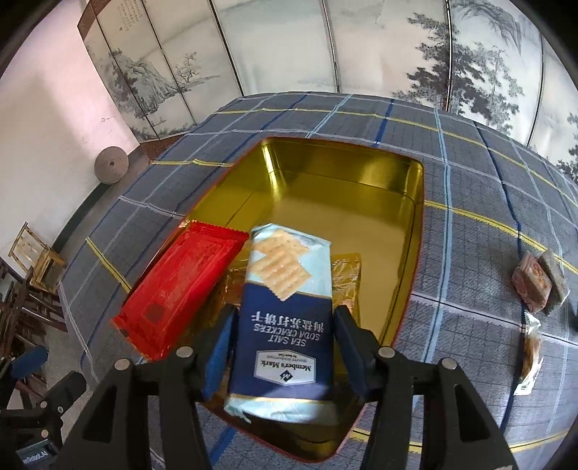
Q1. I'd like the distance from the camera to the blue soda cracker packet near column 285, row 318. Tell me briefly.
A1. Maybe 0.106 m.

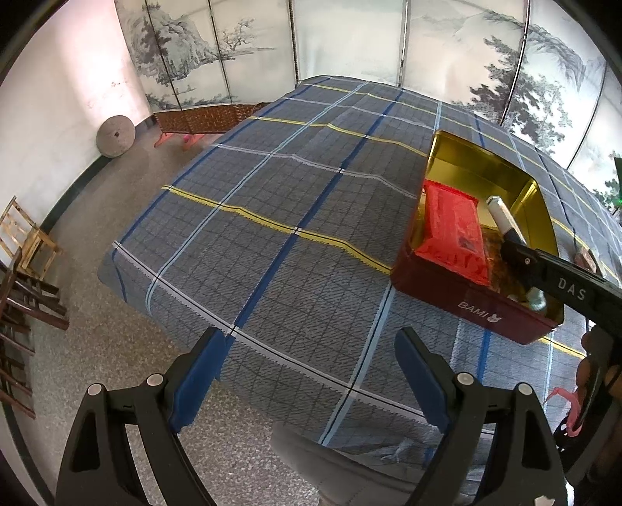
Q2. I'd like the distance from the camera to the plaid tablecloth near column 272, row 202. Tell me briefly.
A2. Maybe 0.255 m.

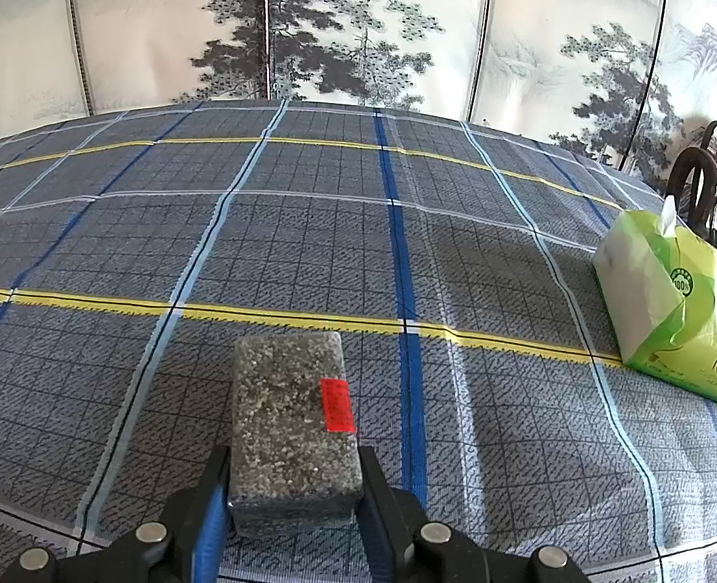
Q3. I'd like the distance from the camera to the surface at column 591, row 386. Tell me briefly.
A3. Maybe 0.164 m.

